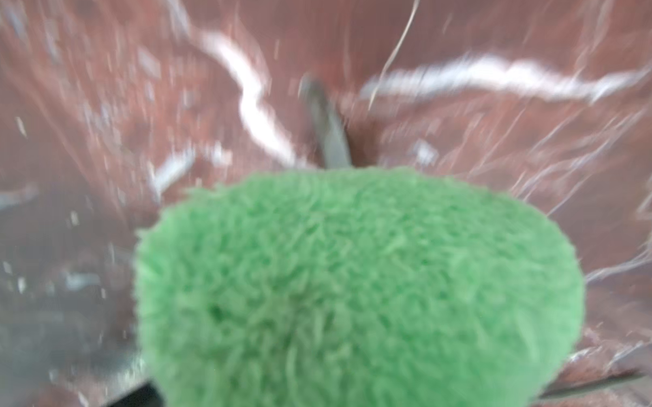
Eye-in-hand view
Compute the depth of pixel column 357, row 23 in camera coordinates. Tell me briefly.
Its depth is about 11.2 cm.
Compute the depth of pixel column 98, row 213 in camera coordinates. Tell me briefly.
Its depth is about 16.8 cm.
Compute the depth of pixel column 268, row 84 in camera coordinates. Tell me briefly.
Its depth is about 12.6 cm.
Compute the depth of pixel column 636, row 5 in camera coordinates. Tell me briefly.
Its depth is about 10.2 cm.
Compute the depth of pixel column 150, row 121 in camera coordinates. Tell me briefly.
Its depth is about 13.8 cm.
